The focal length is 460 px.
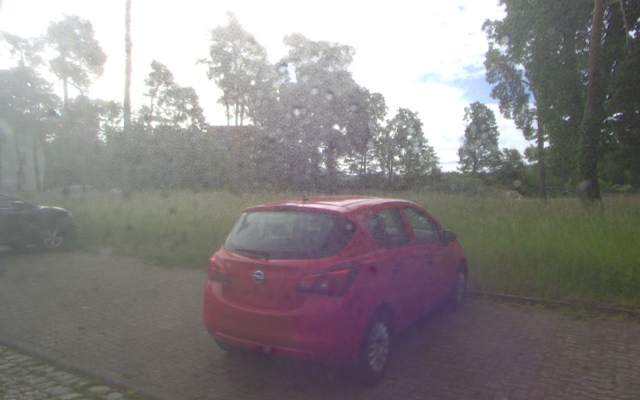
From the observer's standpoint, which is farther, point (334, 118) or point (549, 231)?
point (334, 118)

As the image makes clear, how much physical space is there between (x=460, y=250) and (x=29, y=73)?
70570 millimetres

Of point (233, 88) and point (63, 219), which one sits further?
point (233, 88)

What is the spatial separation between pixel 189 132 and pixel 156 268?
213 ft

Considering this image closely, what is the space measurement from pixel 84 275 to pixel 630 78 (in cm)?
1898

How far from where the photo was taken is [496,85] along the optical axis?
4431 centimetres

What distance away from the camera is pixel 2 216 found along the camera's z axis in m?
10.7

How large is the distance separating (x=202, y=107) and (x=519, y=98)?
49.3 m

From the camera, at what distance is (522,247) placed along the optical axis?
726 cm

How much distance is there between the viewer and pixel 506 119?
44.3m

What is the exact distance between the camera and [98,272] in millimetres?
8680

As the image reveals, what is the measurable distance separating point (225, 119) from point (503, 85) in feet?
105

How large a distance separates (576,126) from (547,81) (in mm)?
4596

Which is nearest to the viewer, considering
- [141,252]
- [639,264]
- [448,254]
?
[448,254]

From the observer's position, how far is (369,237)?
3893 millimetres

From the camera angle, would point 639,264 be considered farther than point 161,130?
No

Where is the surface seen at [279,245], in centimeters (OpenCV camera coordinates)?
(-35, 38, 401)

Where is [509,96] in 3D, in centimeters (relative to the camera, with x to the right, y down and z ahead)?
(1914, -1011, 4516)

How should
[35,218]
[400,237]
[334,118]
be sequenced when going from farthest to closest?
[334,118]
[35,218]
[400,237]

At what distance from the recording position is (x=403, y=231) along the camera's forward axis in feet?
15.1

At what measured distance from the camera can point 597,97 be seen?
829 inches

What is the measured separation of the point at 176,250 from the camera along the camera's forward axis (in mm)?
10397

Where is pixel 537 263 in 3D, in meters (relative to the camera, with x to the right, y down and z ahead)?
(3.24, 0.91, 6.72)
